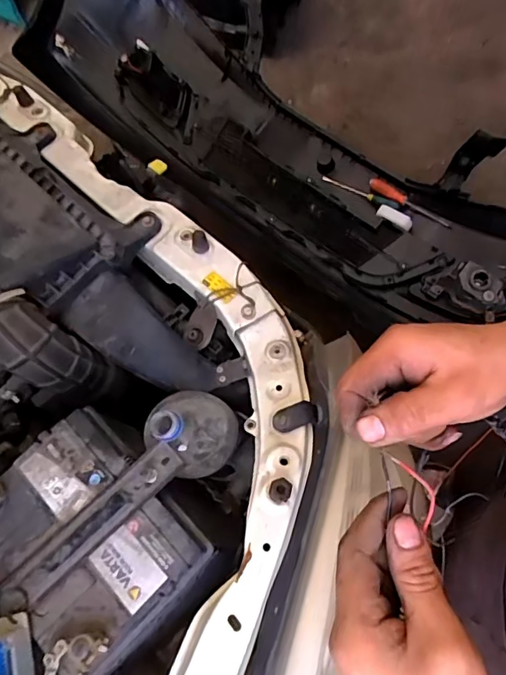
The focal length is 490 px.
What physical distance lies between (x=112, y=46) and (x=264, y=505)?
5.156 feet

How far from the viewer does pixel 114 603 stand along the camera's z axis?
1.695 ft

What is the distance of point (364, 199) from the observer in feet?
4.503

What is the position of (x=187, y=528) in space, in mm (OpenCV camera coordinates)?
(-58, 196, 537)

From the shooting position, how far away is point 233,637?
0.458 meters

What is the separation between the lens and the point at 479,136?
102.1cm

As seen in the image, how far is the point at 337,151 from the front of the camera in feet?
4.682

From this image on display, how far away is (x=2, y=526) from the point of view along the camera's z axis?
1.886 feet

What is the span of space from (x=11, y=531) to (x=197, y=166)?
1208 mm

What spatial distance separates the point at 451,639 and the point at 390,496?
0.074 meters

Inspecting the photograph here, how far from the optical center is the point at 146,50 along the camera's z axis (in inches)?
59.30

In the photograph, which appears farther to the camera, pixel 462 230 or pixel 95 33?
pixel 95 33

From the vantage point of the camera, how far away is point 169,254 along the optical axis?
2.419ft

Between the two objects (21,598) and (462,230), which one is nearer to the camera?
(21,598)

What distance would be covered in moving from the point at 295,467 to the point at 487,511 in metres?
0.231

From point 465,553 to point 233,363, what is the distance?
14.96 inches

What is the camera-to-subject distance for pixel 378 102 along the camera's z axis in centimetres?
190.5

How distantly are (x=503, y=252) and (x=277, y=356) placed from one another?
802mm

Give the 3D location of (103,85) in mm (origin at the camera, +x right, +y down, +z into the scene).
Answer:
(-427, -782, 1632)

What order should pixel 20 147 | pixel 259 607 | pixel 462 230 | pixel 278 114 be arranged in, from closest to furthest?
1. pixel 259 607
2. pixel 20 147
3. pixel 462 230
4. pixel 278 114

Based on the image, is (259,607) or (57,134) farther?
(57,134)

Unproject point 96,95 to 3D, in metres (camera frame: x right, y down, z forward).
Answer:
(-0.449, -0.749, 1.634)

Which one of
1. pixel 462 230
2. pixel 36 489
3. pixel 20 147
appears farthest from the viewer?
pixel 462 230
